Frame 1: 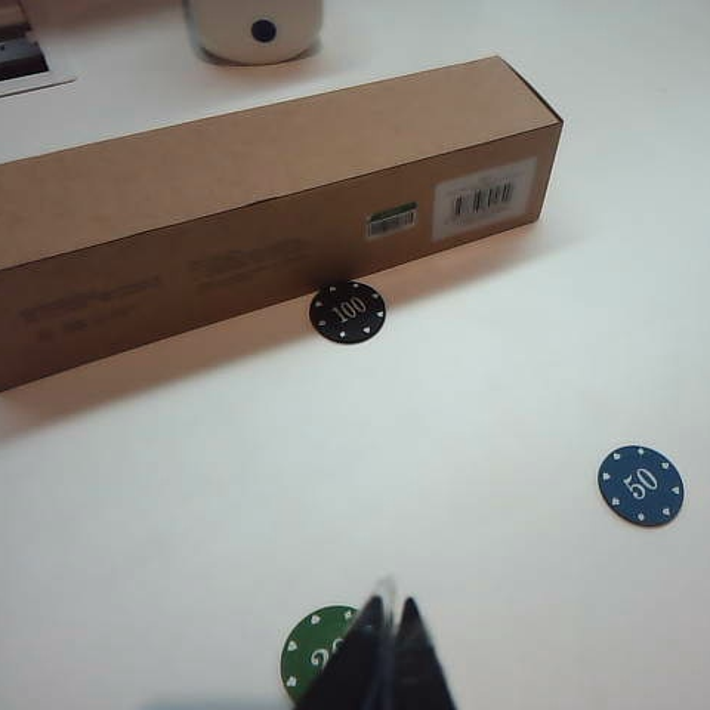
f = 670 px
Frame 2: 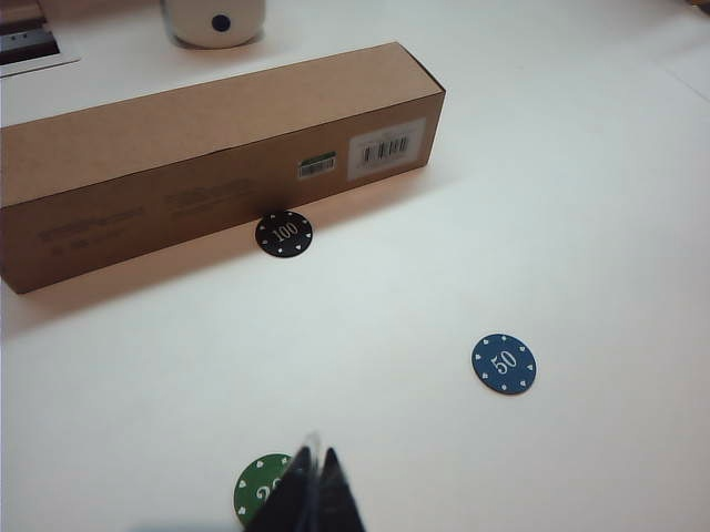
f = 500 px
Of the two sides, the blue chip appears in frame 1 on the right.
